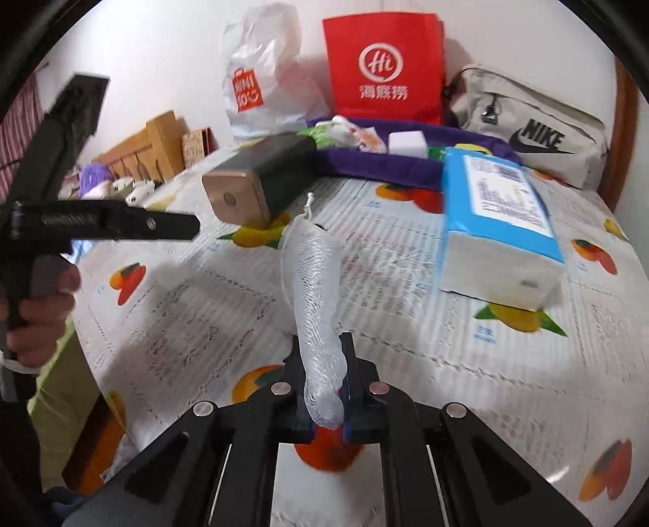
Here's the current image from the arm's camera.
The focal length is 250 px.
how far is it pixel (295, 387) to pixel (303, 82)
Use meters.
0.554 m.
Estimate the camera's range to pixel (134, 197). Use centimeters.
90.1 cm.
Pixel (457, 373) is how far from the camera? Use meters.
0.126 m.
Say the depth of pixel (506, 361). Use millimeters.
124 mm.
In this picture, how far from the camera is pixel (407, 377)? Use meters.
0.131 m.
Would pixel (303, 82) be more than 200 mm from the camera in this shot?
Yes.
